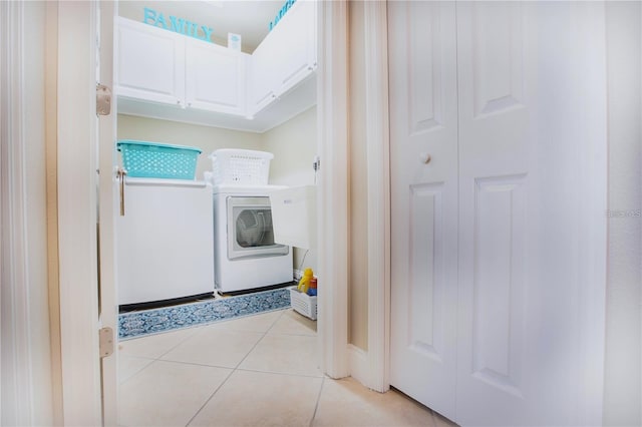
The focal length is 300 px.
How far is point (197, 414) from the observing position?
985 mm

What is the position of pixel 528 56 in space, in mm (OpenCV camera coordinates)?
(507, -384, 742)

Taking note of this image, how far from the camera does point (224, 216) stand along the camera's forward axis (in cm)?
230

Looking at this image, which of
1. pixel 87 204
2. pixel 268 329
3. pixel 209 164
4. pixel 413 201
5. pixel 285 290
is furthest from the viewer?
pixel 209 164

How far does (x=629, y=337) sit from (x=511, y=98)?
58 centimetres

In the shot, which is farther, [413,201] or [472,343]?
[413,201]

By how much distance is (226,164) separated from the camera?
2402mm

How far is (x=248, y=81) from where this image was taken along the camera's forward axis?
2.71 meters

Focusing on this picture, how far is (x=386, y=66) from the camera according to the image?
1.11 meters

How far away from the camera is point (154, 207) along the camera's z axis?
2.05 metres

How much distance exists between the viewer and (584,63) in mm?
647

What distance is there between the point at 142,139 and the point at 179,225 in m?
1.07

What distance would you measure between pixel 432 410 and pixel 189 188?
1.94 meters

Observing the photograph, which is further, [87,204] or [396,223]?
[396,223]

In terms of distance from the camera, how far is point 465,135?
0.88 m

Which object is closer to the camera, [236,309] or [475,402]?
[475,402]

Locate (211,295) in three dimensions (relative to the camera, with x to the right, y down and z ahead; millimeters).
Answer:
(-824, 613, 2275)

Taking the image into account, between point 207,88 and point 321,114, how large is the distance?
1.74 metres

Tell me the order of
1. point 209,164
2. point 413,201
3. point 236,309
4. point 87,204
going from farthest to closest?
1. point 209,164
2. point 236,309
3. point 413,201
4. point 87,204

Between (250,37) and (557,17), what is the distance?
114 inches

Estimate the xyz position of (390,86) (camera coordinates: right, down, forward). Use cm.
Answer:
(25, -46, 111)

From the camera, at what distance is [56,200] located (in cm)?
76

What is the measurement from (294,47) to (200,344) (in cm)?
193
